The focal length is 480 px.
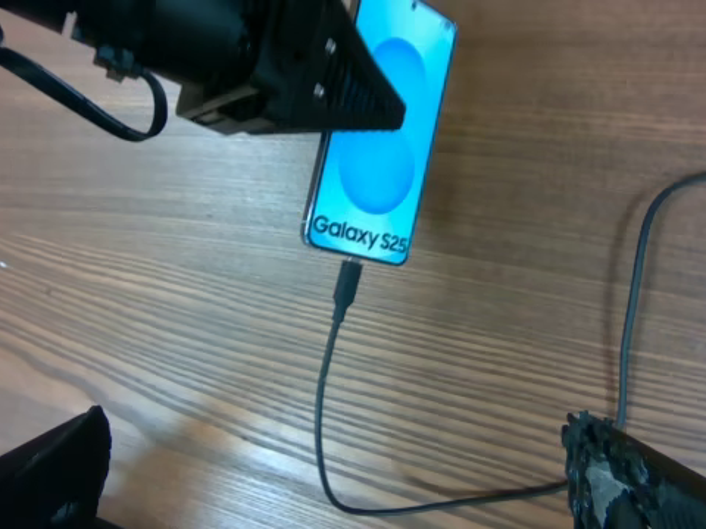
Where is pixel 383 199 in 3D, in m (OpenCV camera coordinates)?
(0.016, -0.034, 0.249)

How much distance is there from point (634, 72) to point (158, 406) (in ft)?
1.349

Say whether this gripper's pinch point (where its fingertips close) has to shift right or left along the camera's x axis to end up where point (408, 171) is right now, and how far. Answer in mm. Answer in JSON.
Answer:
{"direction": "right", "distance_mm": 32}

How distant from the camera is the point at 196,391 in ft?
1.236

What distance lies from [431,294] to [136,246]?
0.251 metres

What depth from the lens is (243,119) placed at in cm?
20.5

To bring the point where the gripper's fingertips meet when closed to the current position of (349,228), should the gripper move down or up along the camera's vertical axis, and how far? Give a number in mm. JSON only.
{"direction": "up", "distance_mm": 53}

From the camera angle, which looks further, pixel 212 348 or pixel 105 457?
pixel 212 348

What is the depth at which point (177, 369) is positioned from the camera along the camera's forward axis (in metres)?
0.383

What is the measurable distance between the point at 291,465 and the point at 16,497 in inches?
11.94

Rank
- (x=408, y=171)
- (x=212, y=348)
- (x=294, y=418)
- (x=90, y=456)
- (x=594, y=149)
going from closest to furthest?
1. (x=90, y=456)
2. (x=408, y=171)
3. (x=594, y=149)
4. (x=294, y=418)
5. (x=212, y=348)

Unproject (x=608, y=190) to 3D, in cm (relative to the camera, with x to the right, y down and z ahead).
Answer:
(14.8, -4.3, 27.9)

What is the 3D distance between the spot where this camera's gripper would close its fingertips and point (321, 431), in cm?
26.0

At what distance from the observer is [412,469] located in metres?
0.318

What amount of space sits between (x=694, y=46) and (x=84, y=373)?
1.655ft

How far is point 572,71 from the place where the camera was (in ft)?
0.937

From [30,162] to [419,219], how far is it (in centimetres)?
37.8

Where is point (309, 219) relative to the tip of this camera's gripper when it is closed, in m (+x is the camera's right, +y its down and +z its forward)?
(-0.018, -0.056, 0.136)

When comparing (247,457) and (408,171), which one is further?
(247,457)

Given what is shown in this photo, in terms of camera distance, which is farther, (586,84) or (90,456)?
(586,84)

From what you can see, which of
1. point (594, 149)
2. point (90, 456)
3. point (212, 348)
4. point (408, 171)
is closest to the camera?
point (90, 456)

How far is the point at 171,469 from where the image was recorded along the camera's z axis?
385 mm

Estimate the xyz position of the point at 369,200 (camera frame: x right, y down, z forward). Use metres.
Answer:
(0.009, -0.033, 0.245)

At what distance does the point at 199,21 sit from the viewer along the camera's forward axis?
6.80 inches

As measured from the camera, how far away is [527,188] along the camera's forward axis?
29.4 cm

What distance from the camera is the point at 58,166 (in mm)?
429

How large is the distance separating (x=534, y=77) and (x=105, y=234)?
1.174 feet
